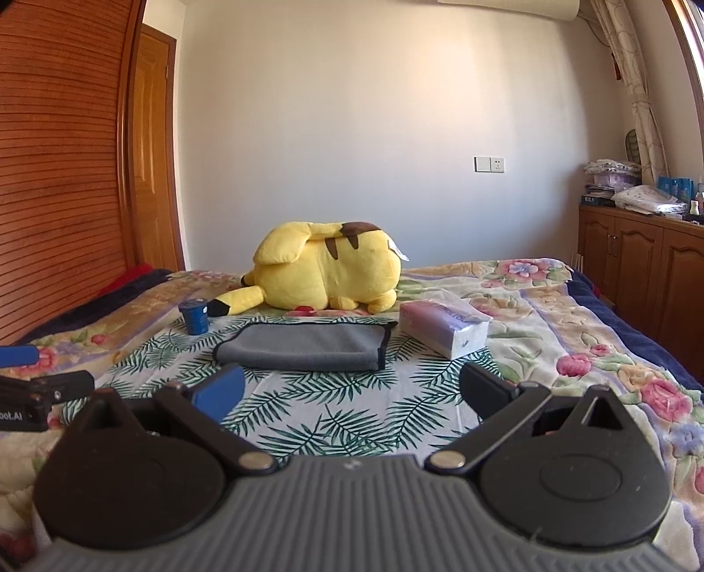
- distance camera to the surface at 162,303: 0.80 meters
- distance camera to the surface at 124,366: 0.48 meters
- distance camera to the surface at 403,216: 1.72 meters
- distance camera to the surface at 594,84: 1.27 meters
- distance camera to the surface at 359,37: 1.44 meters
